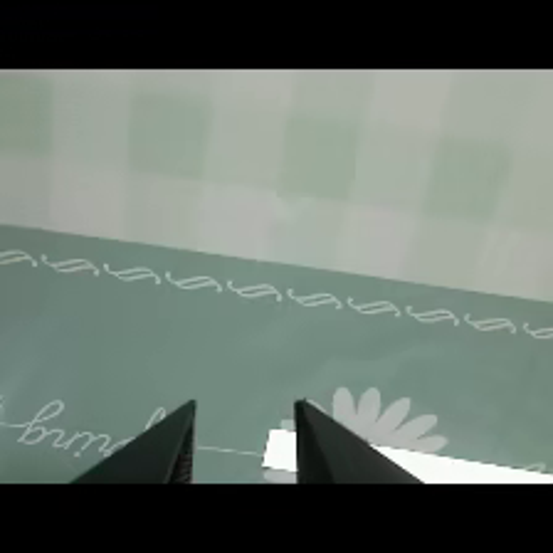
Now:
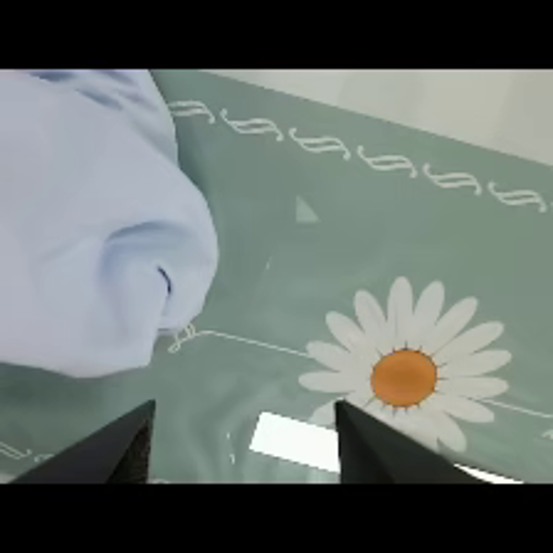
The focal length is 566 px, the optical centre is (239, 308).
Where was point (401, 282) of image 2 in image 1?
[343, 391]
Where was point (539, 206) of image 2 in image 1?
[450, 319]
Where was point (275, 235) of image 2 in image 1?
[228, 362]
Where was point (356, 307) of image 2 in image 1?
hidden
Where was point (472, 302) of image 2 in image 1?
[406, 400]
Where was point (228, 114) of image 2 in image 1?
[175, 272]
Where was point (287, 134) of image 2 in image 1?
[228, 283]
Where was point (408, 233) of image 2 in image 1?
[342, 350]
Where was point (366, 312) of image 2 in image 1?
hidden
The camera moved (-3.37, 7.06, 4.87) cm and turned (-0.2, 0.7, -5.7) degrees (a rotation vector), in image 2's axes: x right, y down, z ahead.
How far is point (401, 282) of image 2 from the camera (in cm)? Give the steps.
In image 1: (343, 391)
Lens distortion: small
With the camera's turn undone = (343, 391) rotated by (0.2, -0.7, 5.7) degrees = (327, 398)
Disparity in y = 398 − 282 = 116 px
Pixels from centre = 398 − 308 = 90 px
Depth = (focal length × move down − pixels from centre × move ahead) ÷ disparity = (566 × 7.06 − 90 × 4.87) ÷ 116 = (3995.96 − 438.3) ÷ 116 = 3557.66 ÷ 116 = 30.7 cm
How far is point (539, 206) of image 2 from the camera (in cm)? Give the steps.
In image 1: (450, 319)
Lens distortion: small
With the camera's turn undone = (450, 319) rotated by (0.2, -0.7, 5.7) degrees = (440, 337)
Disparity in y = 337 − 206 = 131 px
Pixels from centre = 337 − 308 = 29 px
Depth = (focal length × move down − pixels from centre × move ahead) ÷ disparity = (566 × 7.06 − 29 × 4.87) ÷ 131 = (3995.96 − 141.23) ÷ 131 = 3854.73 ÷ 131 = 29.4 cm
